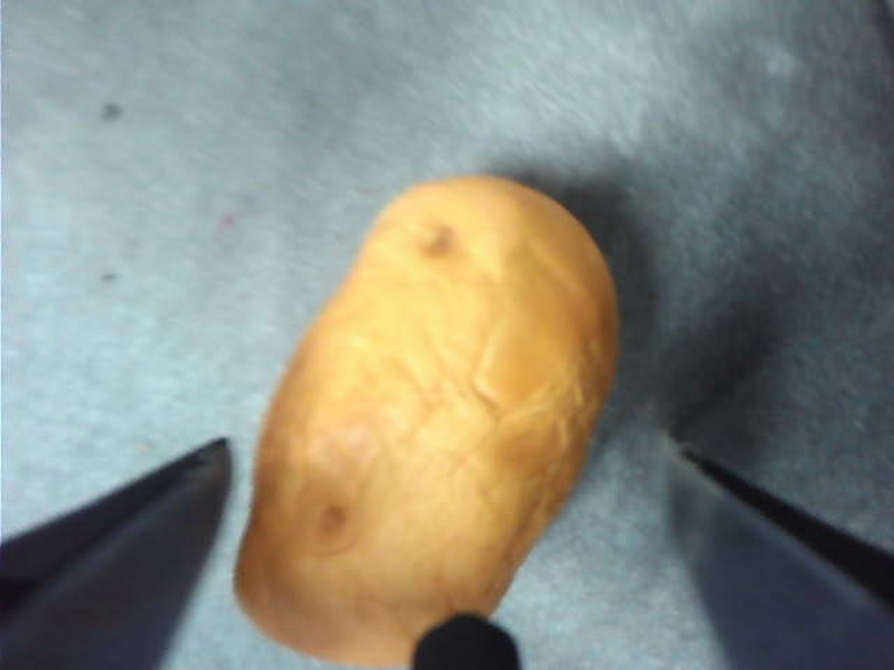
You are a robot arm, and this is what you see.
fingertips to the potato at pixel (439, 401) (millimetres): 41
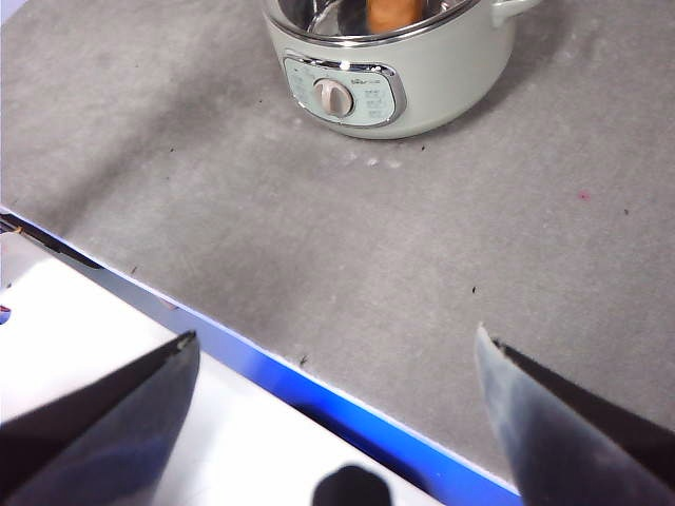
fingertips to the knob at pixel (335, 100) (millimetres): 340
